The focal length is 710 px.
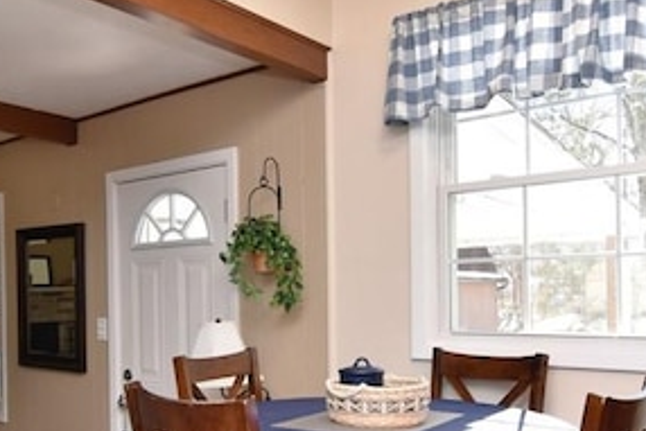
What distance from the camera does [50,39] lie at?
9.66 feet

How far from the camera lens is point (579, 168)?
2.51 meters

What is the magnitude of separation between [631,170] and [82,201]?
110 inches

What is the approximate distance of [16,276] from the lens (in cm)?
424

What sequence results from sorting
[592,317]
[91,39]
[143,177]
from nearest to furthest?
[592,317]
[91,39]
[143,177]

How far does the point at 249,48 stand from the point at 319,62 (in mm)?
449

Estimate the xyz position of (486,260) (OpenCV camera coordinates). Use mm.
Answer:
(584, 173, 2659)

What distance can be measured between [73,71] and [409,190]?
1670 mm

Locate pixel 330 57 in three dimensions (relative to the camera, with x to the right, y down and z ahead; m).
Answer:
(0.02, -0.63, 3.03)

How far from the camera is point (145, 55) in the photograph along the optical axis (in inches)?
124

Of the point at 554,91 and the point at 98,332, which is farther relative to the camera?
the point at 98,332

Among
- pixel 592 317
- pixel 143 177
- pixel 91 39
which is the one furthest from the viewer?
pixel 143 177

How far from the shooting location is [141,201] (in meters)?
3.68

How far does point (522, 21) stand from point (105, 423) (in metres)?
2.81

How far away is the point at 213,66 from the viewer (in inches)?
130

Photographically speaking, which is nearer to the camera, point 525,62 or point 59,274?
point 525,62

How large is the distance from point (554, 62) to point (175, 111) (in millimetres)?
1893

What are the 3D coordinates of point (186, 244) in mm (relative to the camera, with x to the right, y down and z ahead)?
(-677, 149, 3459)

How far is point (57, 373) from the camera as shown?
398 cm

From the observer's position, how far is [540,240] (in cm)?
257

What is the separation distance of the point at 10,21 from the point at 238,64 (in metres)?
0.97

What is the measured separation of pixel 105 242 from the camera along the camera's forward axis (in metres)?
3.79

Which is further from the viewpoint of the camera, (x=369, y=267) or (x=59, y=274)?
(x=59, y=274)
